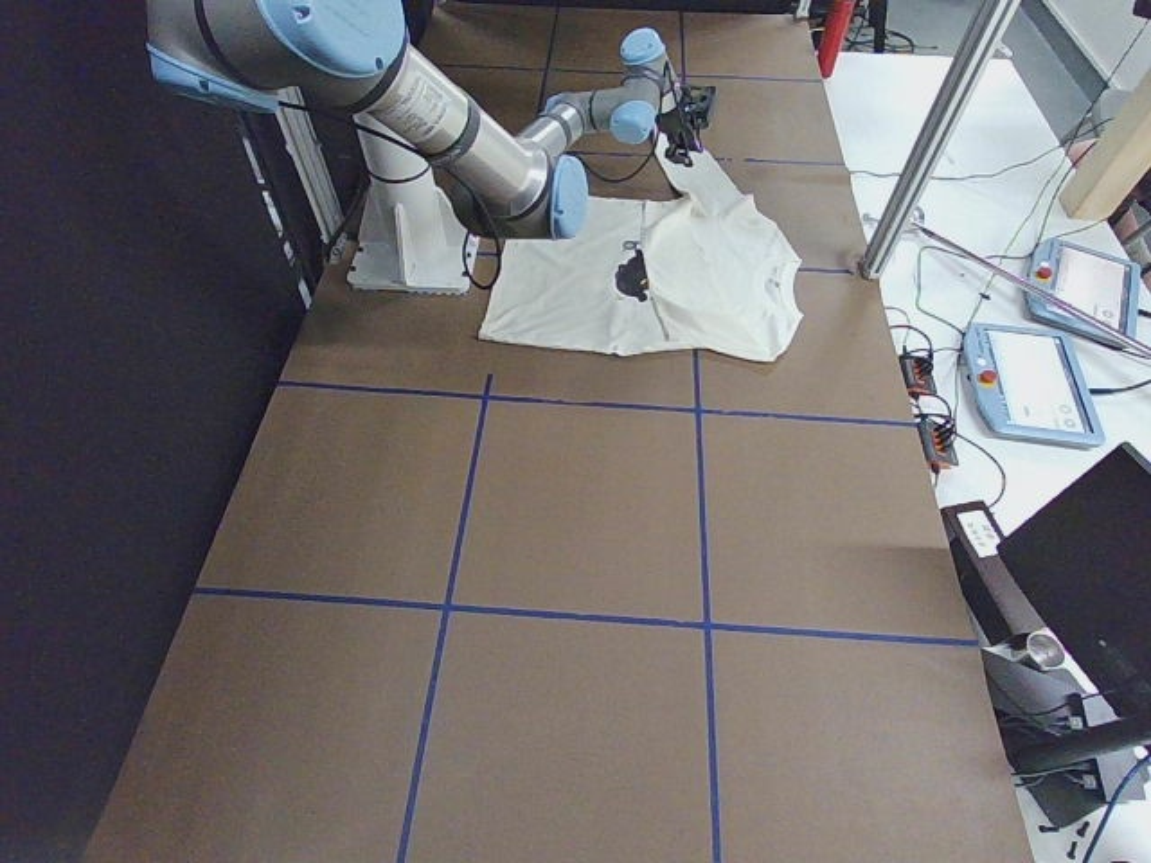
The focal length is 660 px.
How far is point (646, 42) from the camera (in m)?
1.203
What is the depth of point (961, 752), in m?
0.908
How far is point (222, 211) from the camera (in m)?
1.097
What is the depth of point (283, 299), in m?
1.363
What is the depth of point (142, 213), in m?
0.903
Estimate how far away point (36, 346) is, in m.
0.751
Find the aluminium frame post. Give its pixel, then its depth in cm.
(979, 56), 104.4 cm
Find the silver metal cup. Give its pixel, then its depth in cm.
(1040, 649), 106.8 cm
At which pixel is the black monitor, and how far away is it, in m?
(1081, 561), 0.875 m
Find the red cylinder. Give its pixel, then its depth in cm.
(829, 47), 203.2 cm
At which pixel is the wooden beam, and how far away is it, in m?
(1117, 159), 1.586 m
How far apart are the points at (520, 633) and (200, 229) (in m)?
0.800
